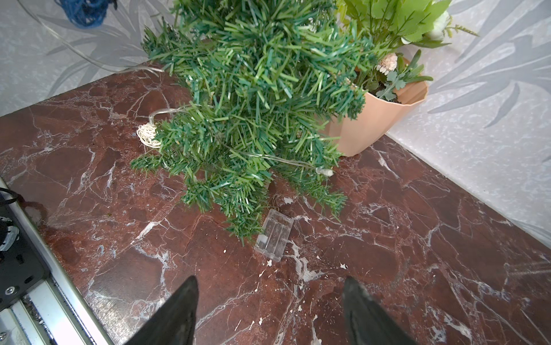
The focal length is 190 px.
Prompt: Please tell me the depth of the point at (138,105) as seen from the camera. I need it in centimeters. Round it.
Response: 47

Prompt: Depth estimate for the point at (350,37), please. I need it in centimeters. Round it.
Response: 17

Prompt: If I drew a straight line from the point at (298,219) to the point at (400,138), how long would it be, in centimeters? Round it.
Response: 43

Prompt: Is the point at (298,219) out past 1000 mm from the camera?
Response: No

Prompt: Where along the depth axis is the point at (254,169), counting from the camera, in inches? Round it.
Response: 6

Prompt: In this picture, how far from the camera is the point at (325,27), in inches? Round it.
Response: 6

